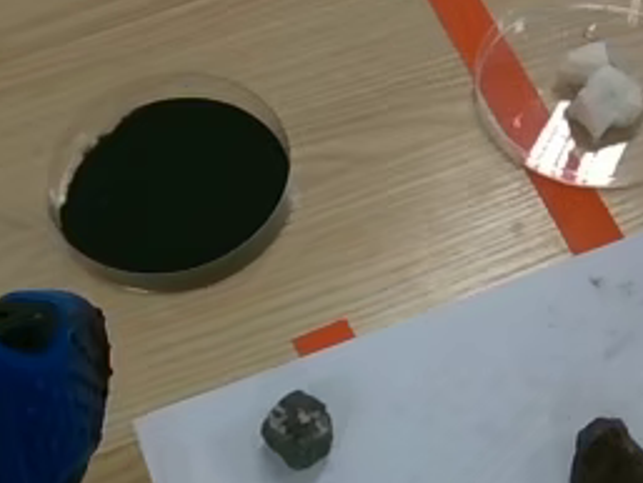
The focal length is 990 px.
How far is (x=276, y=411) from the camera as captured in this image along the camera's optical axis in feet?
0.975

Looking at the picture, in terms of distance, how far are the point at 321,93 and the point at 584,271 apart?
12.5cm

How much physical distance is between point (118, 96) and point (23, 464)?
1.023 feet

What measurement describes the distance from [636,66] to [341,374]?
17.4 centimetres

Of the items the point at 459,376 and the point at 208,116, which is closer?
the point at 459,376

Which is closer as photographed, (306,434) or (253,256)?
(306,434)

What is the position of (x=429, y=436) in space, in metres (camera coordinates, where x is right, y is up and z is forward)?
(0.035, -0.063, 0.309)

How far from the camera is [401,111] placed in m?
0.384

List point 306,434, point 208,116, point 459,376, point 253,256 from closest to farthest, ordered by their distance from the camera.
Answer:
point 306,434
point 459,376
point 253,256
point 208,116

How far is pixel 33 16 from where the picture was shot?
428 millimetres

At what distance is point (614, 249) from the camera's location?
34.2cm

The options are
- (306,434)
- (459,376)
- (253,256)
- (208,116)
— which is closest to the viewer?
(306,434)

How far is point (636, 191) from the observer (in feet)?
1.162

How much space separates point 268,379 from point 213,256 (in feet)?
0.165

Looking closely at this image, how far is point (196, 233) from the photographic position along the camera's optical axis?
355 millimetres

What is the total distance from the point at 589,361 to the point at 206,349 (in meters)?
0.128

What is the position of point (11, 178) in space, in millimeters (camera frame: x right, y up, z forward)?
(-115, 22, 382)

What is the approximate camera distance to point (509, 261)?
34.3 centimetres

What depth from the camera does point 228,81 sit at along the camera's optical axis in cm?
38.9

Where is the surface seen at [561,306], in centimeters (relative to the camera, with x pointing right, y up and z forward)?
(8.2, -2.2, 33.1)

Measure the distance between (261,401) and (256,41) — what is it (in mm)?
160

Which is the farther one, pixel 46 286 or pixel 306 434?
pixel 46 286

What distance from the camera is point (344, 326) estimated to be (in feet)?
1.099
